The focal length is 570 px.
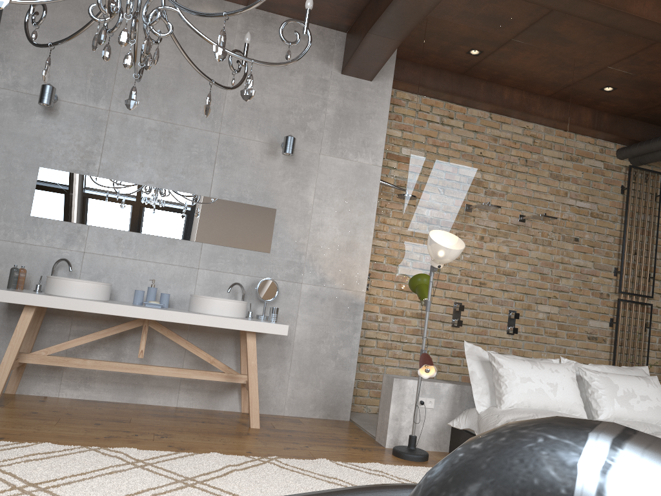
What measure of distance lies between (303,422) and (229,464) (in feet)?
4.86

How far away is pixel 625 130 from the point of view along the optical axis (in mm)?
5085

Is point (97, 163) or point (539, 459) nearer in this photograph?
point (539, 459)

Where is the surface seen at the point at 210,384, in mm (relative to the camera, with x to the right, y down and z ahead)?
(-961, 1096, 4594)

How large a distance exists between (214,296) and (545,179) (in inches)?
115

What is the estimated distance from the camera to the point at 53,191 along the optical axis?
14.3ft

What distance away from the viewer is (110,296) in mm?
4430

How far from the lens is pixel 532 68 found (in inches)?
191

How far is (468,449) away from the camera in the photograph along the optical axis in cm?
43

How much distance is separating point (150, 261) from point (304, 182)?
1.43 m

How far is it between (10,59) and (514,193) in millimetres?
4092

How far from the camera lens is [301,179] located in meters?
4.90

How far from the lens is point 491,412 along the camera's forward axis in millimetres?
3871

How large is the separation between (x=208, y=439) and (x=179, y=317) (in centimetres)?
86

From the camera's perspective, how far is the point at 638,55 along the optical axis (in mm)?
4818

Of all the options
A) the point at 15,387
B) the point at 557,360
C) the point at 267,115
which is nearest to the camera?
the point at 15,387

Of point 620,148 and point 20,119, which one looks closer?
point 20,119

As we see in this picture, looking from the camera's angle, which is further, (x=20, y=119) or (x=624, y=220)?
(x=624, y=220)

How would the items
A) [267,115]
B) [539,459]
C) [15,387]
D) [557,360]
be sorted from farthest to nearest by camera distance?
[267,115] > [557,360] > [15,387] > [539,459]

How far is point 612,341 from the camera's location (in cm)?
491

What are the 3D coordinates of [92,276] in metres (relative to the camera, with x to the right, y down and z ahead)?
(-1.83, 0.22, 4.40)

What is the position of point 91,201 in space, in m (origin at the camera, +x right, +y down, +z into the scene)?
(-1.85, -0.36, 4.43)

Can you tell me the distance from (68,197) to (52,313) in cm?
88
